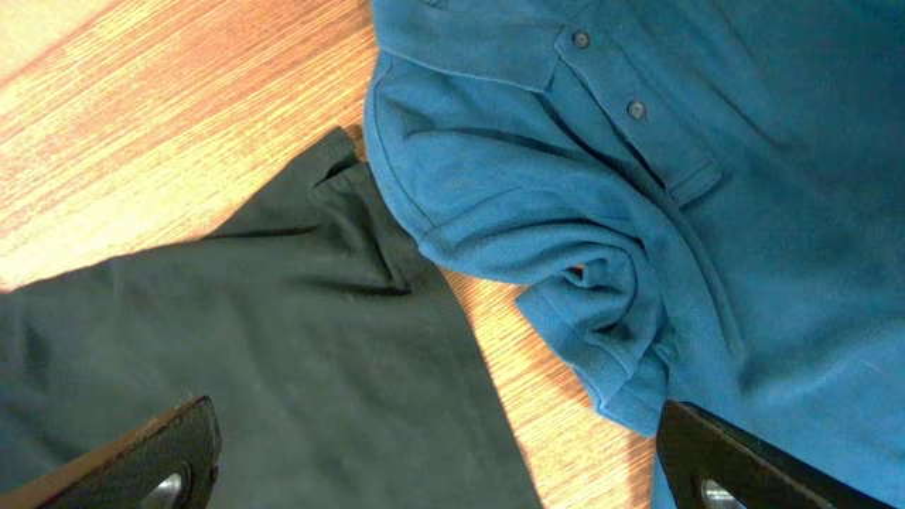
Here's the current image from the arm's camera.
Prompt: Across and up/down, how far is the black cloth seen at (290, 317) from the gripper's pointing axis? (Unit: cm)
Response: Move 10.7 cm to the left and 9.5 cm down.

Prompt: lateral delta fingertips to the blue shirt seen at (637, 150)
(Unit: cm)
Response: Just about 12.2 cm to the right.

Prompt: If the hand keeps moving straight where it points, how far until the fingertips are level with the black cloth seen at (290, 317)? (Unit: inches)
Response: Around 7.4 in to go.

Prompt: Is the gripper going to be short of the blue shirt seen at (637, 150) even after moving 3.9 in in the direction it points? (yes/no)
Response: yes

